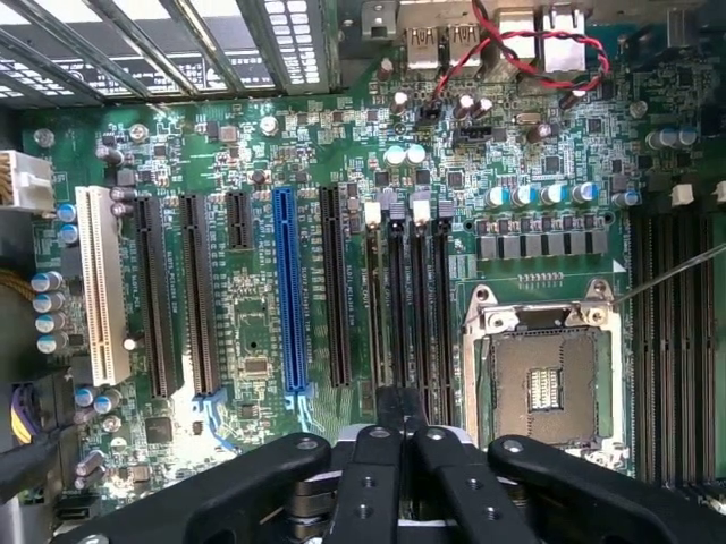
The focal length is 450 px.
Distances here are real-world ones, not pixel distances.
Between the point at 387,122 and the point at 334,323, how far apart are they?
0.095 m

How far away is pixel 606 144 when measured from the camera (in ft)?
0.681

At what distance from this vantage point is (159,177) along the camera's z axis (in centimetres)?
20.2

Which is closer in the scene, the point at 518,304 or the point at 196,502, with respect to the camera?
the point at 196,502

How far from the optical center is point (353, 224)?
205 millimetres

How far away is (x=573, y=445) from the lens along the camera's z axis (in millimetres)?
213

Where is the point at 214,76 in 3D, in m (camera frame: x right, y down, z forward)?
(-0.067, -0.091, 0.201)

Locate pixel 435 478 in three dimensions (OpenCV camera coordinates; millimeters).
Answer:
(15, 42, 93)

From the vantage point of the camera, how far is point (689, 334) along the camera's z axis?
0.696 ft

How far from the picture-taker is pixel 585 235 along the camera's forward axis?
204mm

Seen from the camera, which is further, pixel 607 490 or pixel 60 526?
pixel 60 526

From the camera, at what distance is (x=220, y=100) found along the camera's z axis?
0.201 m

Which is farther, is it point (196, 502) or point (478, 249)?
point (478, 249)

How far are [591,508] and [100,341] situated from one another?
19.0 centimetres

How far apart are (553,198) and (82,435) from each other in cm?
24.3

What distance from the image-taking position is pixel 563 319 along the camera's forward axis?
210mm

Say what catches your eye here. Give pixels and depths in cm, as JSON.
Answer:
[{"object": "motherboard", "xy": [261, 305], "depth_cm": 20.7}]

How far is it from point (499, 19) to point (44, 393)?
0.793 feet
